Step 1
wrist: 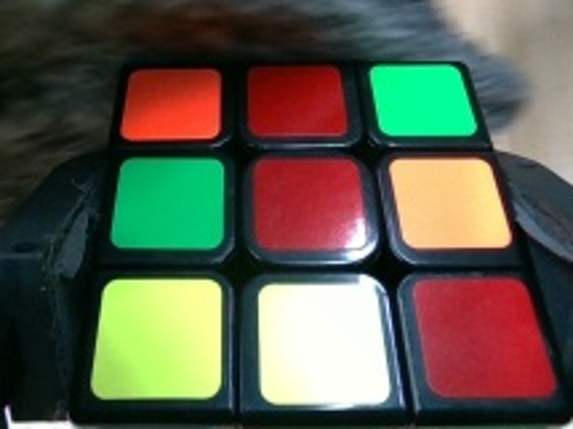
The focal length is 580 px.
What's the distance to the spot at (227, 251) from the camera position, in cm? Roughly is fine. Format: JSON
{"result_cm": 8}
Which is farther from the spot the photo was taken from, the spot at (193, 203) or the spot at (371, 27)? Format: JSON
{"result": "spot at (371, 27)"}
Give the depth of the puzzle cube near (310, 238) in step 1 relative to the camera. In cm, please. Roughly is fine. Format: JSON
{"result_cm": 8}
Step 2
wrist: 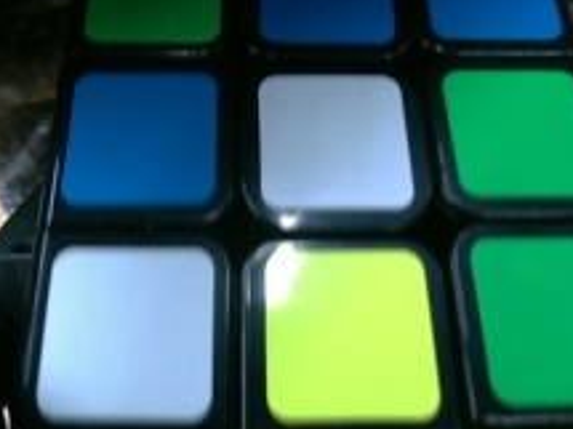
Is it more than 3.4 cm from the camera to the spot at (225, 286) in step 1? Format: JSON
{"result": true}
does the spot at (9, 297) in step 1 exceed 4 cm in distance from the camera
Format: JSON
{"result": true}
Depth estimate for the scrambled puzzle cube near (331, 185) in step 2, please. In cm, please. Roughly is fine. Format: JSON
{"result_cm": 7}
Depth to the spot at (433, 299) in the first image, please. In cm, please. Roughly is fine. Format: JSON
{"result_cm": 8}
